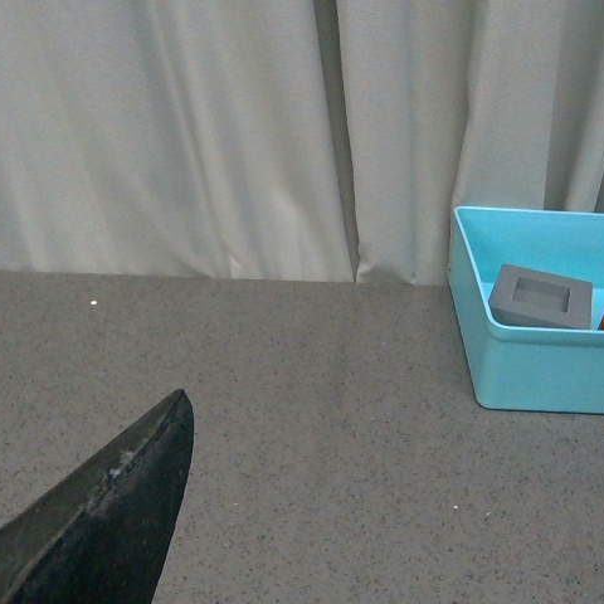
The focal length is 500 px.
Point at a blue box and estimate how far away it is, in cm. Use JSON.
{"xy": [524, 368], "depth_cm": 42.8}
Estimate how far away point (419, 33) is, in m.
0.500
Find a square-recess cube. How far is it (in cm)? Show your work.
Pixel: (527, 298)
Edge pixels: (492, 292), (590, 304)
Apparent size = sqrt((590 - 492)^2 + (304 - 292)^2) = 99 px
Physical size ≈ 9.4 cm
Distance = focal length * physical size / apparent size = 500 * 9.4 / 99 = 47.5 cm
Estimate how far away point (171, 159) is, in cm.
57.5
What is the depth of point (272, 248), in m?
0.636
